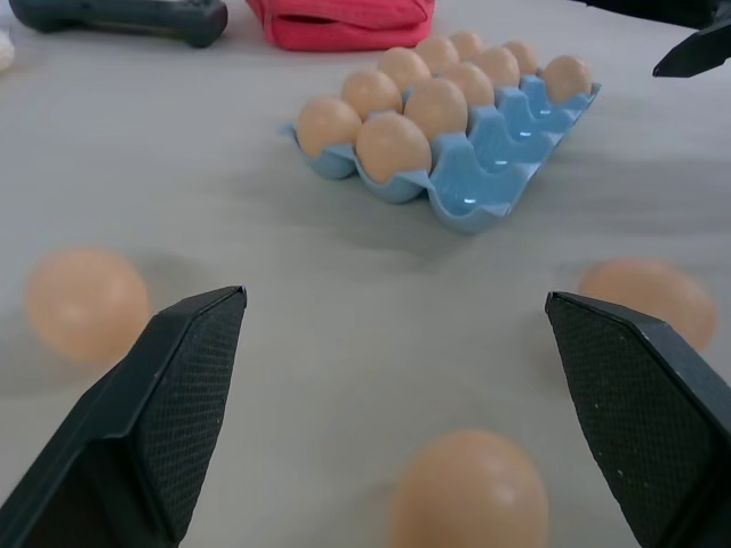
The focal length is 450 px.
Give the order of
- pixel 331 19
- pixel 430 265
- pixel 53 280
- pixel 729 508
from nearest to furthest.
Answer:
pixel 729 508 → pixel 53 280 → pixel 430 265 → pixel 331 19

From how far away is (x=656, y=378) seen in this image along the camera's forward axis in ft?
0.217

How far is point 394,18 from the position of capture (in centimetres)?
48.0

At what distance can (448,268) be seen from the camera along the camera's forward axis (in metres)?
0.222

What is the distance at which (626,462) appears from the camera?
73 millimetres

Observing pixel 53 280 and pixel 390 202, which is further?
pixel 390 202

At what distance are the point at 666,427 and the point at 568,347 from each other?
0.031 metres

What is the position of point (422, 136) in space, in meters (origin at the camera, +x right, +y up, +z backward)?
(0.031, 0.076, -0.244)

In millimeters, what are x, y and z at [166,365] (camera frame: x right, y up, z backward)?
(-29, -13, -65)

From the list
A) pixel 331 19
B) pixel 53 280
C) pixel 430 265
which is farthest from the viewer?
pixel 331 19

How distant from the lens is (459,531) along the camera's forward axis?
0.345ft

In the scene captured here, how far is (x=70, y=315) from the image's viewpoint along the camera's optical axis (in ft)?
0.527

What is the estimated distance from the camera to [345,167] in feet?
0.878

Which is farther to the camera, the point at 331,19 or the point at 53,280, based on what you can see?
the point at 331,19

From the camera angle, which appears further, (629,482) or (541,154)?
(541,154)

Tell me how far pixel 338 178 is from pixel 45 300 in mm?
169

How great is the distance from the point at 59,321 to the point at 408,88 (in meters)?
0.256

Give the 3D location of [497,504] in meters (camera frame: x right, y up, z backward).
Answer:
(0.032, -0.055, -0.106)

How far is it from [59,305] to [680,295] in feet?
0.762

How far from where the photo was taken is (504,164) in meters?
0.273

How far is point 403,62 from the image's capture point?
324 mm

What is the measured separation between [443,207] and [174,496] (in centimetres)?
18.7

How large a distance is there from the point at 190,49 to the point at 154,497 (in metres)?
0.533
